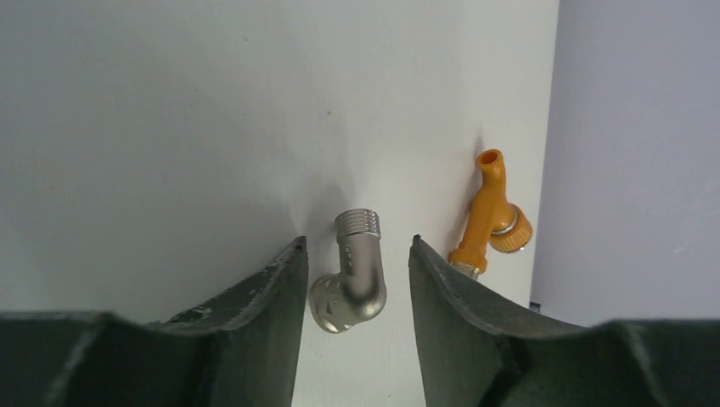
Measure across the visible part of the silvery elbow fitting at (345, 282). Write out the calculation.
Actual size ≈ 4.7 cm
Edge pixels: (338, 215), (350, 328)
Size in the image = sqrt((350 - 338)^2 + (328 - 215)^2) = 114 px
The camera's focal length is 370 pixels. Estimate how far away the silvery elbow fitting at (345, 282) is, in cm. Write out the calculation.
Depth = focal length * actual size / size in the image = 370 * 4.7 / 114 = 15.3 cm
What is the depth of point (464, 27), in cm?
25.7
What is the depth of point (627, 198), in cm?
50.4
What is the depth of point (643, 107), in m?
0.470
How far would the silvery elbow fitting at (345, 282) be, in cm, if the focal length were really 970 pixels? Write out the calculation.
Depth = focal length * actual size / size in the image = 970 * 4.7 / 114 = 40.0 cm
